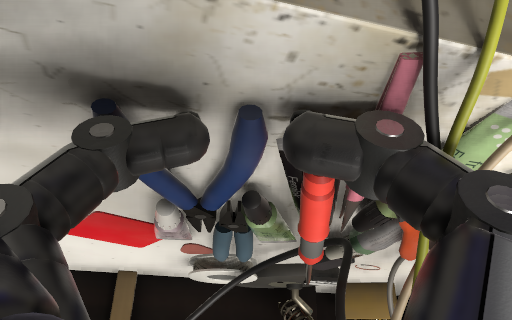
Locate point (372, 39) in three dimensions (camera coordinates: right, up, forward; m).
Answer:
(0.030, 0.031, 0.100)

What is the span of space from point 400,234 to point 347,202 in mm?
55

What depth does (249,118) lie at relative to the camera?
122 mm

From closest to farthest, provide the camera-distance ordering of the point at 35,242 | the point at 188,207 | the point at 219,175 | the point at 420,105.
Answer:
the point at 35,242, the point at 420,105, the point at 219,175, the point at 188,207

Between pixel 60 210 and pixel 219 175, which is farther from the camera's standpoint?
pixel 219 175

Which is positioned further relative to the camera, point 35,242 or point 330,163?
point 330,163

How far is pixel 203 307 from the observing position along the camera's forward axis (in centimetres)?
30.3

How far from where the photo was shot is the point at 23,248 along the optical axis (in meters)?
0.076

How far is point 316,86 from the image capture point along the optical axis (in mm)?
117

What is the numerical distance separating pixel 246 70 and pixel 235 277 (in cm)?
25.9

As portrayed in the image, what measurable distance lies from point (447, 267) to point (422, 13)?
59mm

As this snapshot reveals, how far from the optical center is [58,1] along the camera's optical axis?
91mm

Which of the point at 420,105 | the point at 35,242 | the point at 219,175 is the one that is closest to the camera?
the point at 35,242

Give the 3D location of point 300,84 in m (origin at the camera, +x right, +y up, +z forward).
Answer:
(0.013, 0.023, 0.117)

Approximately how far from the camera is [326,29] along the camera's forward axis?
0.318 feet

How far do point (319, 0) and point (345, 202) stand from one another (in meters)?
0.126

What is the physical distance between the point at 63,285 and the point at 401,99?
9.9cm

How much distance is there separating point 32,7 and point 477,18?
115 millimetres

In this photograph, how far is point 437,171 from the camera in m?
0.097

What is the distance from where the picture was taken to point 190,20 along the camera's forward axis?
0.312ft

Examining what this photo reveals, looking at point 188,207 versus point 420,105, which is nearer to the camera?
point 420,105

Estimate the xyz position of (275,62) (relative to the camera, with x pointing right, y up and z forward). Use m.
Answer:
(0.005, 0.027, 0.108)

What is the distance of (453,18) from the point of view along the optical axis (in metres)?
0.105
